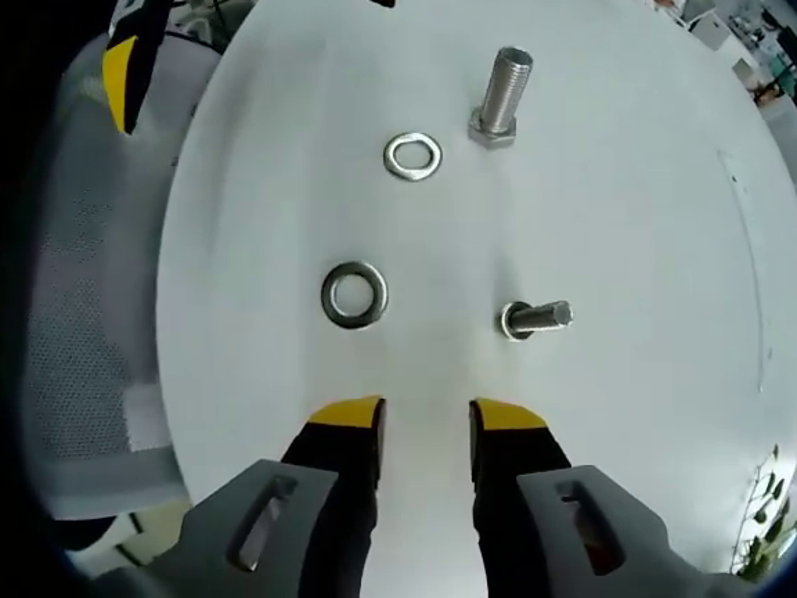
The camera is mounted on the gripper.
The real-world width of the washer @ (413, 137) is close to 0.035 m.
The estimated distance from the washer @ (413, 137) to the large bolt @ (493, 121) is 0.051 m.
